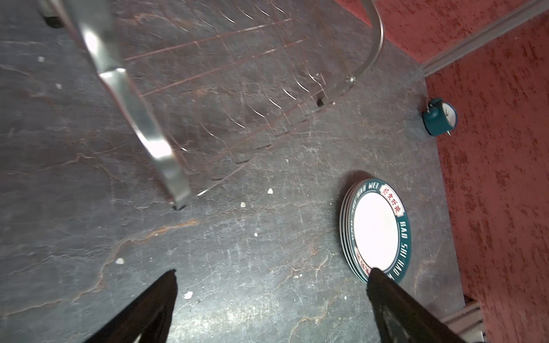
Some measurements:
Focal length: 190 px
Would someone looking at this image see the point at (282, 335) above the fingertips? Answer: No.
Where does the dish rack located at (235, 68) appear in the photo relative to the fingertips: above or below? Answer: In the photo, the dish rack located at (235, 68) is above the fingertips.
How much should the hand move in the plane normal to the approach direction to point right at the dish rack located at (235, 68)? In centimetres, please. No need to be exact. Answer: To line the gripper up with the dish rack located at (235, 68) in its own frame, it should move 6 centimetres left and 9 centimetres up.
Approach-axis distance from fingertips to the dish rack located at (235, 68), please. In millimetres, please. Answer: 286 millimetres forward.
